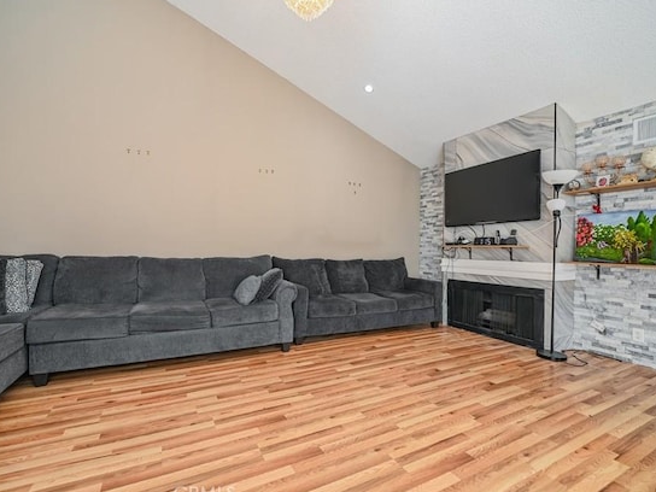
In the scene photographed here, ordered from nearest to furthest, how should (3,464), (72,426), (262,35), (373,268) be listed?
(3,464)
(72,426)
(262,35)
(373,268)

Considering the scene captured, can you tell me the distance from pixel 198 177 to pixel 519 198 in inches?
144

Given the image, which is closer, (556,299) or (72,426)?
(72,426)

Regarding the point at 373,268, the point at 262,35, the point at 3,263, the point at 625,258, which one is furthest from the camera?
the point at 373,268

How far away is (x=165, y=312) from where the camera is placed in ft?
8.74

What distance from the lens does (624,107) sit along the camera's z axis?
10.3 ft

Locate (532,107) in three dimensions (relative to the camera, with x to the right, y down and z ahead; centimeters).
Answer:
(218, -148, 353)

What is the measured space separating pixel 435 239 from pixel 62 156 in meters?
4.80

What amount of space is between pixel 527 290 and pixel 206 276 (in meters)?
3.51

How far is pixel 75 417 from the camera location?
1862mm

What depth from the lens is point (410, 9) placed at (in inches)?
113

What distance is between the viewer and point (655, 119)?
2.95 metres

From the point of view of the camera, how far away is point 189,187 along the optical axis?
369 centimetres

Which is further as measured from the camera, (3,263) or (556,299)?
(556,299)

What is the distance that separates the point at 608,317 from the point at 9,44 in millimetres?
6447

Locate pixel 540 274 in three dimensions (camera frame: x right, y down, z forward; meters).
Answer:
(2.24, 0.30, 3.48)

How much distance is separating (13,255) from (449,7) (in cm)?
459

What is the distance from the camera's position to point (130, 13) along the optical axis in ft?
11.2

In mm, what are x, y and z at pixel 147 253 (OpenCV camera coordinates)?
(-2027, 88, 3509)

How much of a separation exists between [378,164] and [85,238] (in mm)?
3899

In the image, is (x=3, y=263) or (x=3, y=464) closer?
(x=3, y=464)

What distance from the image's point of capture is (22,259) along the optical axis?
105 inches

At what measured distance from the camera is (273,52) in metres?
3.85
